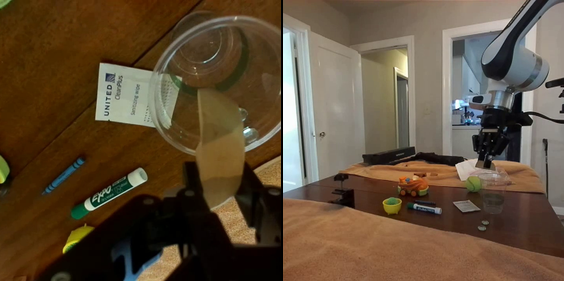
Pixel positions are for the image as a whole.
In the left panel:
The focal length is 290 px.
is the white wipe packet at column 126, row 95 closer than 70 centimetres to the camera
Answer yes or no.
Yes
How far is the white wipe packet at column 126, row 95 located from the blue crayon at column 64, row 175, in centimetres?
13.3 centimetres
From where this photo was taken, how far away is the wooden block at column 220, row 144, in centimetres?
14.8 centimetres
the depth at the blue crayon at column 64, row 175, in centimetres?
35.6 centimetres
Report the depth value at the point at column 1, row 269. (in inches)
19.5 inches
